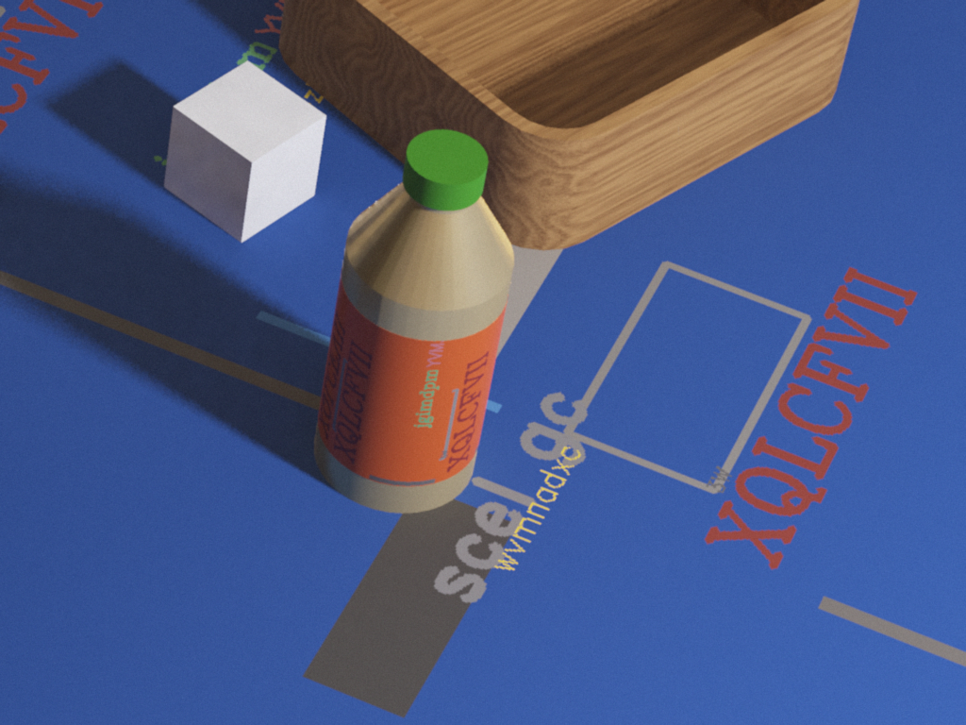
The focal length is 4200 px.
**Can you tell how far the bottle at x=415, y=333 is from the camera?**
155 centimetres.

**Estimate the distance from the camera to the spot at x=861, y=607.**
162 centimetres.

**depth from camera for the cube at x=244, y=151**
169 centimetres.

